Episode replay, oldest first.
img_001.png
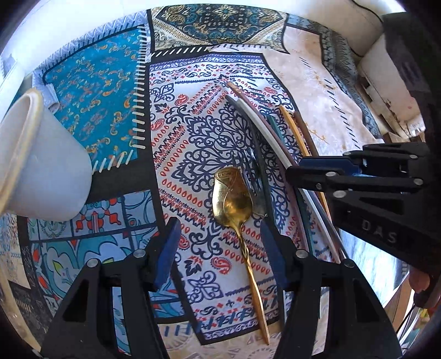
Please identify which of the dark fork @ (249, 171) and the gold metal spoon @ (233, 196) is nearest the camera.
the gold metal spoon
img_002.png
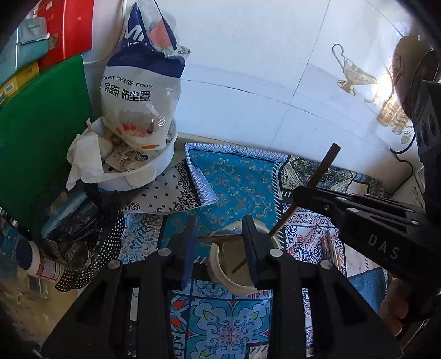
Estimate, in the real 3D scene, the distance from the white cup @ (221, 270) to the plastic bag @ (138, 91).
235 mm
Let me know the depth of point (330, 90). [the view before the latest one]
210 mm
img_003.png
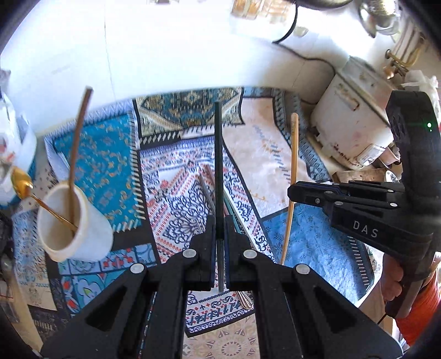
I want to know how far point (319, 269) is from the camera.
238 mm
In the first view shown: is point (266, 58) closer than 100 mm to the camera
no
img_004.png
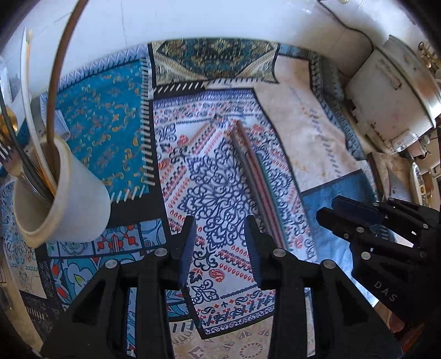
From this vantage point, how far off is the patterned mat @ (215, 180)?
197 mm
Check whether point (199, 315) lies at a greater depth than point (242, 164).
no
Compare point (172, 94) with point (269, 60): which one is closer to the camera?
point (172, 94)
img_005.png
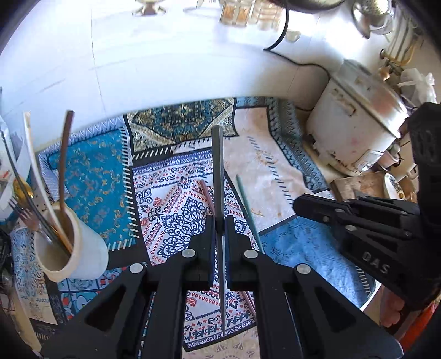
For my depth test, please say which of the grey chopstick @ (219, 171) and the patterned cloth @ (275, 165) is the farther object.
the patterned cloth
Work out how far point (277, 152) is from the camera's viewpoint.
382 mm
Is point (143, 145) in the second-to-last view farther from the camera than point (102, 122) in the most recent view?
no
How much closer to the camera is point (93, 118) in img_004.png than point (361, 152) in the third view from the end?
115 mm
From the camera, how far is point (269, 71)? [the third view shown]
331 mm
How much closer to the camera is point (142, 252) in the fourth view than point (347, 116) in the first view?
51 mm
